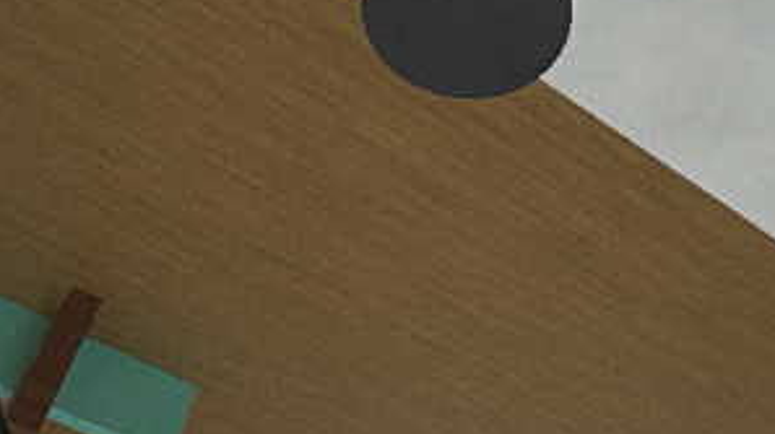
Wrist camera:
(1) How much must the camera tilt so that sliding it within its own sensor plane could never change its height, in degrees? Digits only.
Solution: 49
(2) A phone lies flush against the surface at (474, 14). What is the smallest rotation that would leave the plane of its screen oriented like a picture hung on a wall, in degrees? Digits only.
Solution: 90
